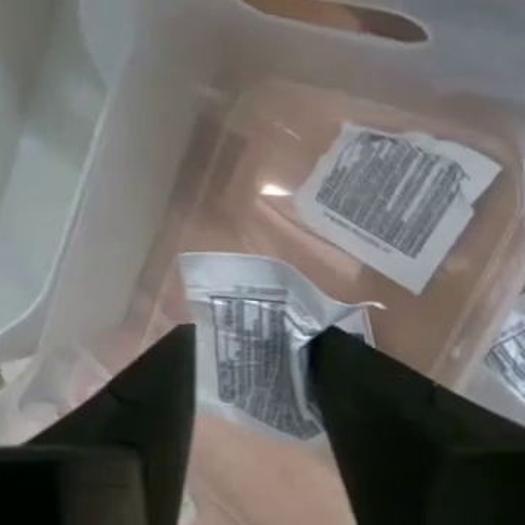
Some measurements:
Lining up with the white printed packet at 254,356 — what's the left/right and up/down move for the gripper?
left by 0.1 inches and down by 0.3 inches
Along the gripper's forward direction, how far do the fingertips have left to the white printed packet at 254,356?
around 0.3 inches
